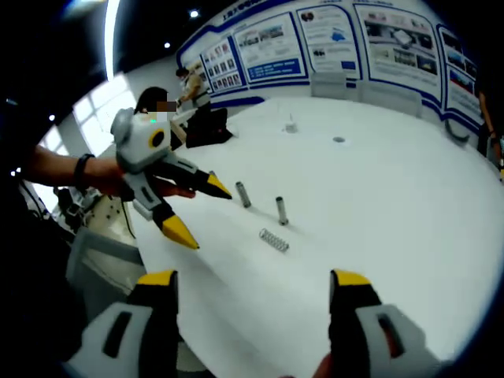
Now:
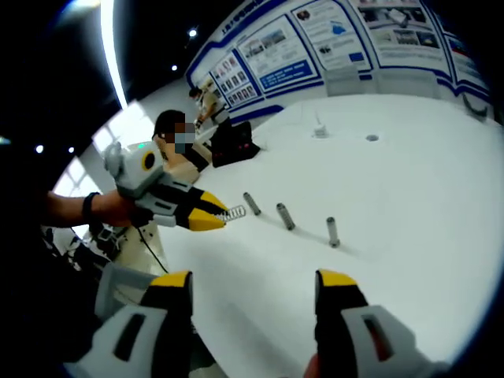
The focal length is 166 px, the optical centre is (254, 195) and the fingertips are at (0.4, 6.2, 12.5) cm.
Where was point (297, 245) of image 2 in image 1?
[252, 222]
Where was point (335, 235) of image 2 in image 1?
[283, 214]
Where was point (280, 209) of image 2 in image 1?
[239, 187]
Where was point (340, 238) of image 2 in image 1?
[289, 218]
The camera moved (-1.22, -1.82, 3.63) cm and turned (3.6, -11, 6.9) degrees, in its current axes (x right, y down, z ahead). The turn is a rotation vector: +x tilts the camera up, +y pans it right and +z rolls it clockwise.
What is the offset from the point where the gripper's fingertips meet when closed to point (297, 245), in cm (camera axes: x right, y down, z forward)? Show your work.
Same point in image 1: (252, 222)
Lens distortion: too large to triangulate
Depth by eye ≈ 25.2 cm
Right of the camera ≈ 6.9 cm
Down from the camera ≈ 8.1 cm
From the fingertips = (right, down, depth) − fingertips = (6.9, 8.1, 25.2) − (0.4, 6.2, 12.5) = (6.5, 1.9, 12.7) cm
Between the fingers? no
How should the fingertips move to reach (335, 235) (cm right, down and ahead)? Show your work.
Same point in image 1: (283, 214)
Lens distortion: too large to triangulate
Depth by eye ≈ 20.3 cm
Right of the camera ≈ 11.0 cm
Down from the camera ≈ 5.6 cm
From the fingertips = (right, down, depth) − fingertips = (11.0, 5.6, 20.3) − (0.4, 6.2, 12.5) = (10.6, -0.6, 7.8) cm
Between the fingers? no
